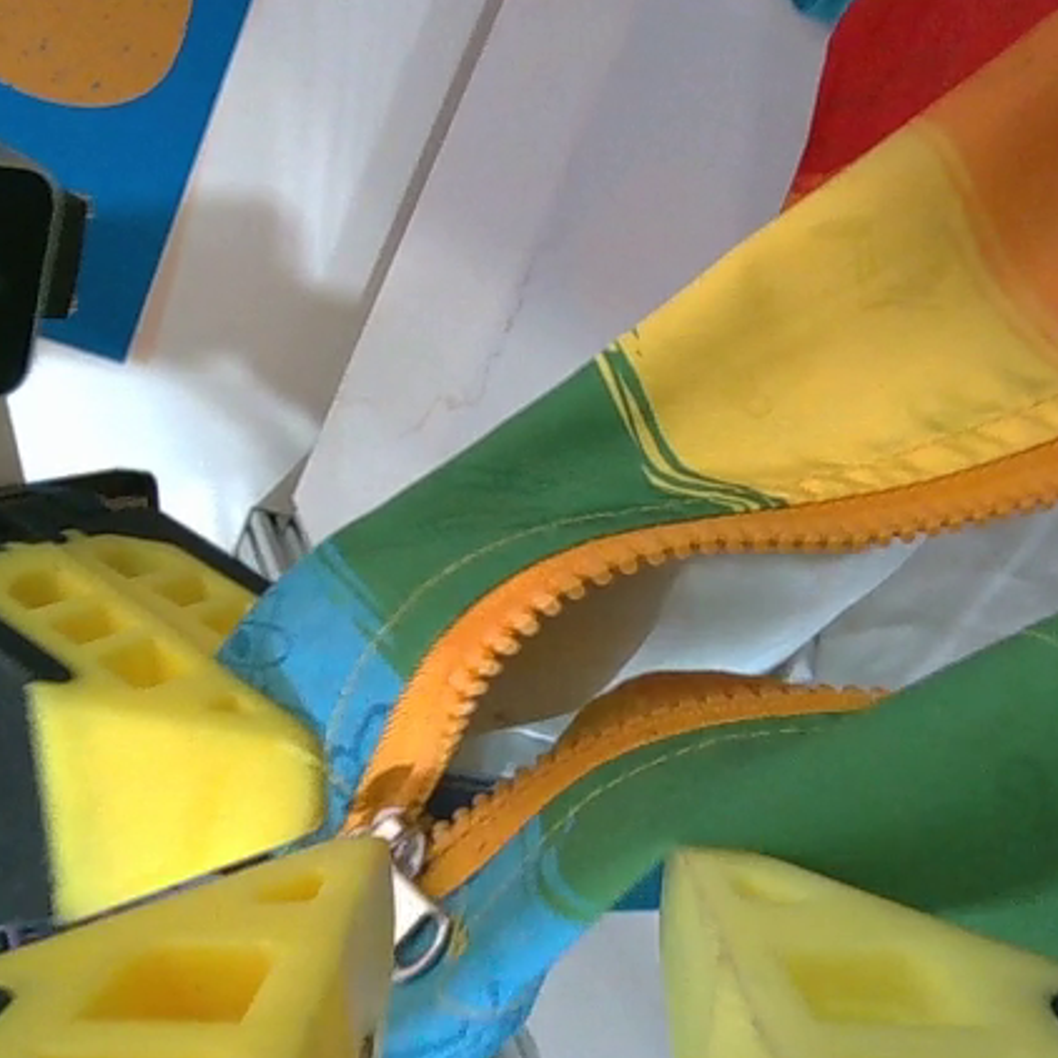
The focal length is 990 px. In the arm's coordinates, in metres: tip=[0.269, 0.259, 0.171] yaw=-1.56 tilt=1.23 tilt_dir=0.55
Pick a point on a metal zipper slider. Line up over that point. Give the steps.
Metal zipper slider: at (422, 928)
Spot straight below the gripper: (574, 891)
Gap right in the picture ≈ -0.024 m
Gap up in the picture ≈ -0.002 m
Picture right, in the arm's axes = (cos(yaw), sin(yaw)) = (cos(-1.56), sin(-1.56)) = (0.011, -1.000)
Picture up, in the arm's axes = (-sin(yaw), cos(yaw)) = (1.000, 0.011)
Move = gap right × picture right + gap up × picture up = -0.024 × (0.011, -1.000) + (-0.002) × (1.000, 0.011) = (-0.002, 0.024) m
Target = tip + move = (0.269, 0.259) + (-0.002, 0.024) = (0.267, 0.283) m
Length of the move = √((-0.002)² + 0.024²) = 0.024 m
Already lined up (within 0.02 m)? 0.024 ≥ 0.02, so no
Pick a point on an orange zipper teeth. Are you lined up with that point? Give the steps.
Orange zipper teeth: at (460, 653)
Spot straight below the gripper: (574, 891)
Gap right in the picture ≈ -0.016 m
Gap up in the picture ≈ 0.029 m
Picture right, in the arm's axes = (cos(yaw), sin(yaw)) = (cos(-1.56), sin(-1.56)) = (0.011, -1.000)
Picture up, in the arm's axes = (-sin(yaw), cos(yaw)) = (1.000, 0.011)
Move = gap right × picture right + gap up × picture up = -0.016 × (0.011, -1.000) + 0.029 × (1.000, 0.011) = (0.029, 0.016) m
Target = tip + move = (0.269, 0.259) + (0.029, 0.016) = (0.298, 0.275) m
Length of the move = √(0.029² + 0.016²) = 0.033 m
Lined up (within 0.02 m)? 0.033 ≥ 0.02, so no
